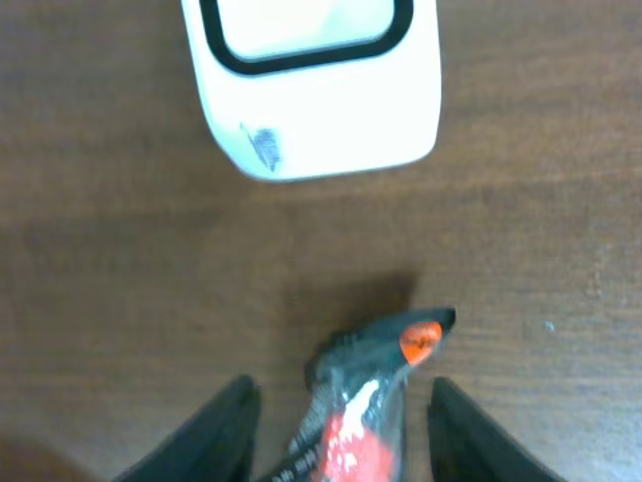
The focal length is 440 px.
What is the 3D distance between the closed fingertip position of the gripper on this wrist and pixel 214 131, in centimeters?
11.7

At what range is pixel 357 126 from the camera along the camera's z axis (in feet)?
0.558

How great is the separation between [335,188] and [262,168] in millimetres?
38

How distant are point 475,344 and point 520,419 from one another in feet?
0.125

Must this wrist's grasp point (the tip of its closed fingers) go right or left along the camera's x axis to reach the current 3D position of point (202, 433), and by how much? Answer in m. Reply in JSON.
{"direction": "left", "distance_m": 0.022}

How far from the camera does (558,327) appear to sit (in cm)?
19.1

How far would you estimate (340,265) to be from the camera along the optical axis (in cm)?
21.0

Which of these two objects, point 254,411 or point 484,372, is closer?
point 254,411

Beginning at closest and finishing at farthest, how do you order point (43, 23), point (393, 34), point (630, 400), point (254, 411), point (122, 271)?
point (254, 411), point (393, 34), point (630, 400), point (122, 271), point (43, 23)

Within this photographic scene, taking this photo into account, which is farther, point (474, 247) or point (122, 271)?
point (122, 271)

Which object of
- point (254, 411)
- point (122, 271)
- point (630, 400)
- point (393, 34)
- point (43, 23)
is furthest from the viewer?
point (43, 23)

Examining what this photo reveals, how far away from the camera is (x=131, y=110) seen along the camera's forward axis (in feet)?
0.774

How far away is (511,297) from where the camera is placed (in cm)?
19.5

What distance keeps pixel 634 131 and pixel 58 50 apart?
0.302m

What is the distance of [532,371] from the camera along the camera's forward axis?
0.191m

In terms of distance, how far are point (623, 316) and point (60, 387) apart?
10.86 inches

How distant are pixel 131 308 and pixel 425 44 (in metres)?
0.185

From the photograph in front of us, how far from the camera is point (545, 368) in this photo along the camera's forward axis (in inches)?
7.49

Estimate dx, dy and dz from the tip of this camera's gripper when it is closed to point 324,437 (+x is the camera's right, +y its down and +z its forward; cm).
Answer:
(-0.3, 2.0, 2.6)

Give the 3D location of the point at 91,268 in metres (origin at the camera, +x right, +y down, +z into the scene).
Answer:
(-0.120, 0.014, 0.232)

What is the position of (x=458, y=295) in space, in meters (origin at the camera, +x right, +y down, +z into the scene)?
(0.064, 0.025, 0.199)

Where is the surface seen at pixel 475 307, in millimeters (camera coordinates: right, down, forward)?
(72, 31, 197)

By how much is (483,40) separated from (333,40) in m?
0.099

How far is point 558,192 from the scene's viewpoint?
19.6 cm

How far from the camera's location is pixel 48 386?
0.754 ft

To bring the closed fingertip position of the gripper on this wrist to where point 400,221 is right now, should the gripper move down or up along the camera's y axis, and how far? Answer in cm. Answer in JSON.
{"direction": "up", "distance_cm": 4.4}

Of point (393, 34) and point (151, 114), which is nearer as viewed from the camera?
point (393, 34)
